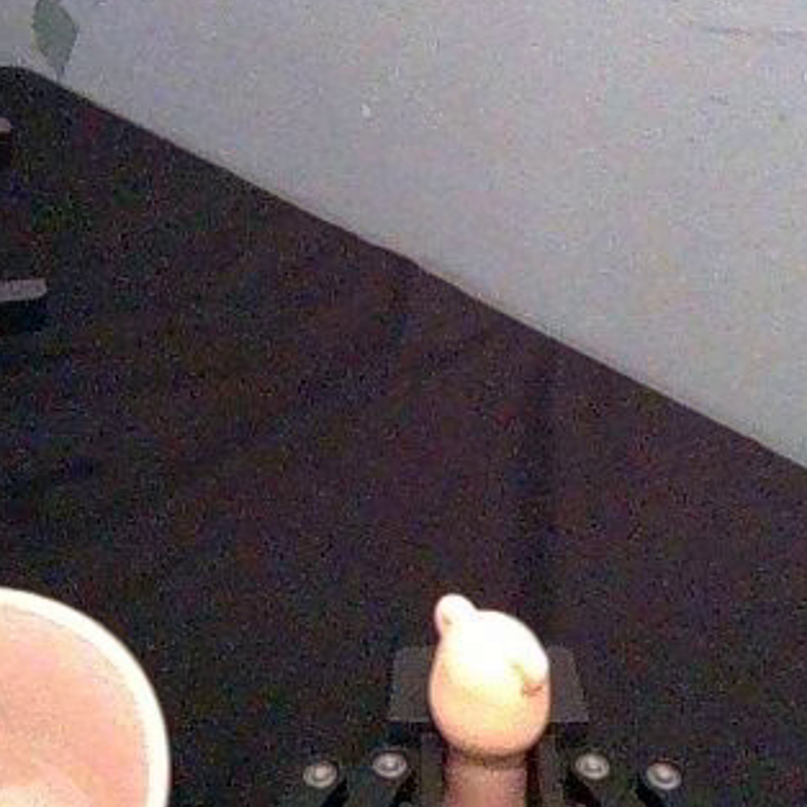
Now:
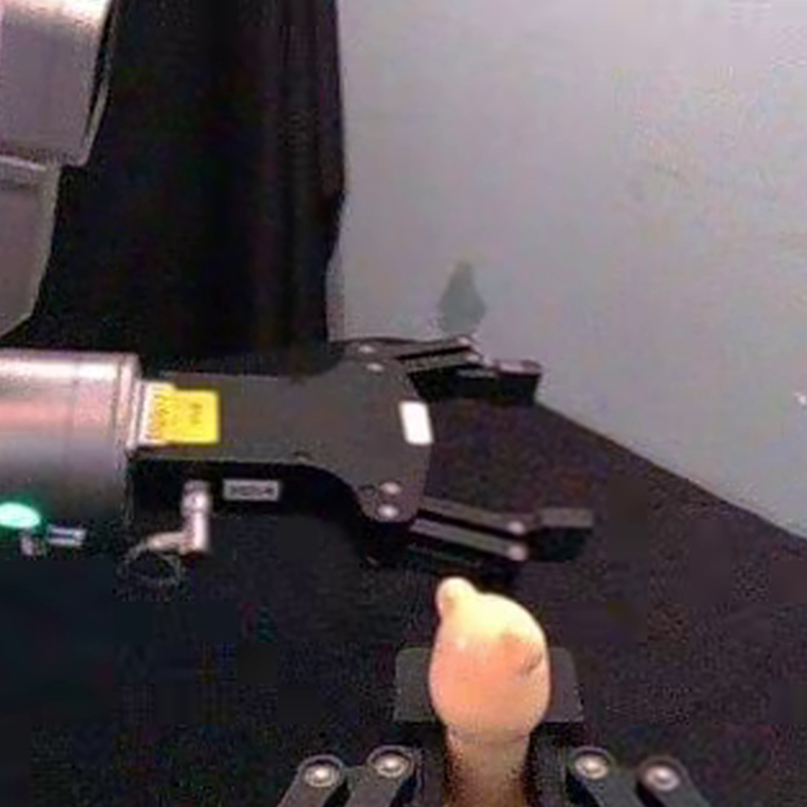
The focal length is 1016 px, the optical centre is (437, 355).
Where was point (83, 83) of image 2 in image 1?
out of view
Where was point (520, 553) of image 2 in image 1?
out of view
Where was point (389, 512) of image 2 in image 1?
out of view
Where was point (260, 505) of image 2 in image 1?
out of view
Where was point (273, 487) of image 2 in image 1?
out of view
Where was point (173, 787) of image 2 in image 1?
out of view
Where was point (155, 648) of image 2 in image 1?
out of view
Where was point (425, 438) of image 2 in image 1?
out of view
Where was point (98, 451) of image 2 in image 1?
out of view
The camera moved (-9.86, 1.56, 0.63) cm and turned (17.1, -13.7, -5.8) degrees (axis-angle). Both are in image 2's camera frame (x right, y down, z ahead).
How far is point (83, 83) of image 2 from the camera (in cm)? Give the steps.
Match in image 1: out of view, so can't triangulate
Depth ≈ 23.4 cm
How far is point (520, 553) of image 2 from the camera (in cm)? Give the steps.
Match in image 1: out of view, so can't triangulate
Depth ≈ 31.6 cm
